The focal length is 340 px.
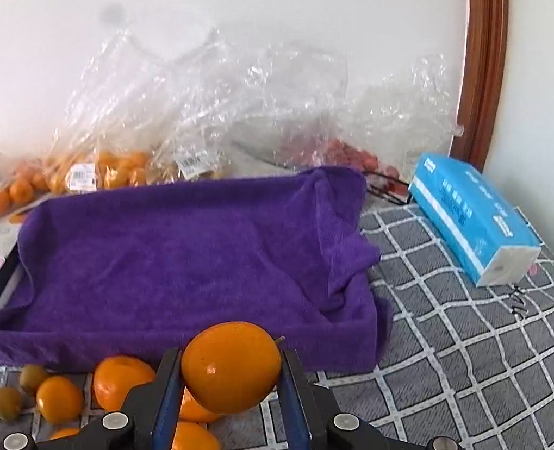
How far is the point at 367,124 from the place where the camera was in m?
0.454

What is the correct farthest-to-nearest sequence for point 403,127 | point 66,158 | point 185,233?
point 403,127 → point 66,158 → point 185,233

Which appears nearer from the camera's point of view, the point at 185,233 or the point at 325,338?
the point at 325,338

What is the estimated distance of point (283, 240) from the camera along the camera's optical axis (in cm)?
32.8

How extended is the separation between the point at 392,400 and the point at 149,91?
0.442m

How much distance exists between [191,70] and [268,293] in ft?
1.047

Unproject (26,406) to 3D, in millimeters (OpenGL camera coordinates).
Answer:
(-182, -130, -167)

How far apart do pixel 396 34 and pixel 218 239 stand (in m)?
0.441

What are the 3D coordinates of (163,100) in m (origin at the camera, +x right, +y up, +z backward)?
(-0.145, 0.171, -0.411)

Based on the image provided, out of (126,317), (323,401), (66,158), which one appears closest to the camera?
(323,401)

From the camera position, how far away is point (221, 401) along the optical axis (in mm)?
91

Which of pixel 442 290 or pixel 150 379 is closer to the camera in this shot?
pixel 150 379

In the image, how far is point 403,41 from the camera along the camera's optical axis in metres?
0.469

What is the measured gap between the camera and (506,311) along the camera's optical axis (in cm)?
25.7

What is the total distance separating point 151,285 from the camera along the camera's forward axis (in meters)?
0.275

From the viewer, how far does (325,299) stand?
0.264m

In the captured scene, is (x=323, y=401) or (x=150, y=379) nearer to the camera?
(x=323, y=401)

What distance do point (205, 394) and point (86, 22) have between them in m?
0.518

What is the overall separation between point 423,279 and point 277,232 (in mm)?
151

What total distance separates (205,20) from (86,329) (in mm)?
429

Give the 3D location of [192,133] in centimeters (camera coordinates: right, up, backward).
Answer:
(-9.7, 11.2, -38.2)

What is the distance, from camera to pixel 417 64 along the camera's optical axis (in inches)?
16.59

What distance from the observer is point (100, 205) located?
34.4 centimetres
